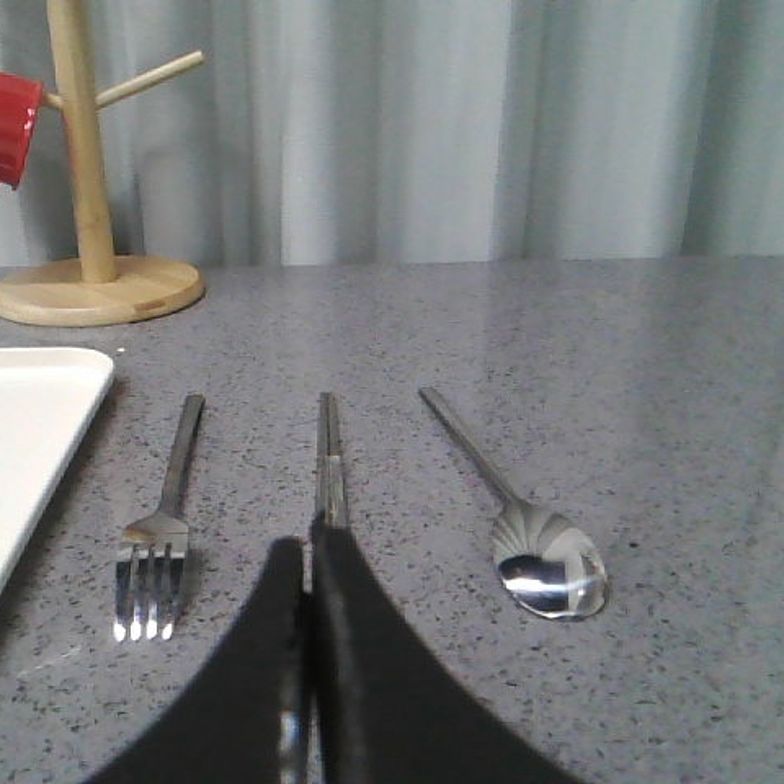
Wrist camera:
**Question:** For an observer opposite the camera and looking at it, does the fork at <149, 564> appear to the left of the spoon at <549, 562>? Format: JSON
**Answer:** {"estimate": "no"}

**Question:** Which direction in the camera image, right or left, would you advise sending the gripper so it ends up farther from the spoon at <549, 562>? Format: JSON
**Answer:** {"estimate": "left"}

